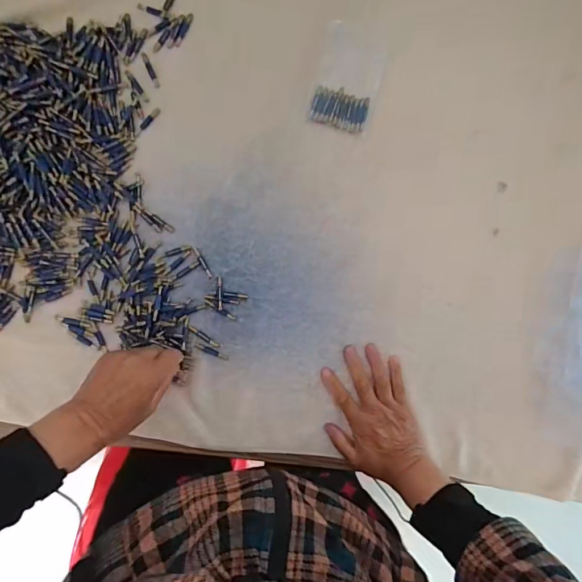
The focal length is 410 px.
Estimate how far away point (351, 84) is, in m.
0.480
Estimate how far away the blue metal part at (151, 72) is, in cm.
46.9
